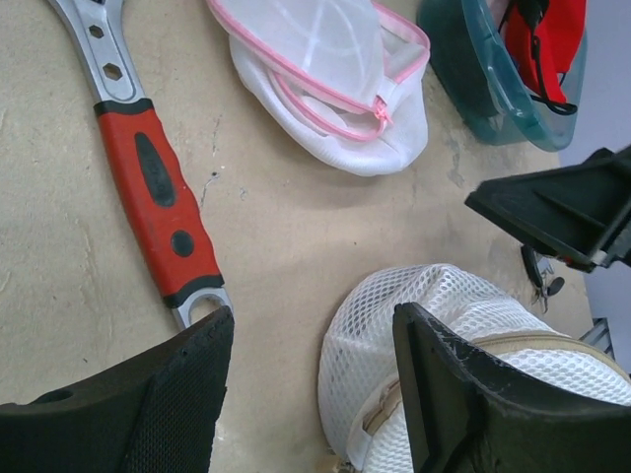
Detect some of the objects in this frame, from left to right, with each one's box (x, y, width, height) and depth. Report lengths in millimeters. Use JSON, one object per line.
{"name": "red adjustable wrench", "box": [48, 0, 183, 329], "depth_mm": 216}
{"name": "white mesh laundry bag", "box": [207, 0, 222, 176], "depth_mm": 288}
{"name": "teal plastic container", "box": [417, 0, 170, 152], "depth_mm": 428}
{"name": "red pouch", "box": [505, 0, 82, 103], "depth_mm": 489}

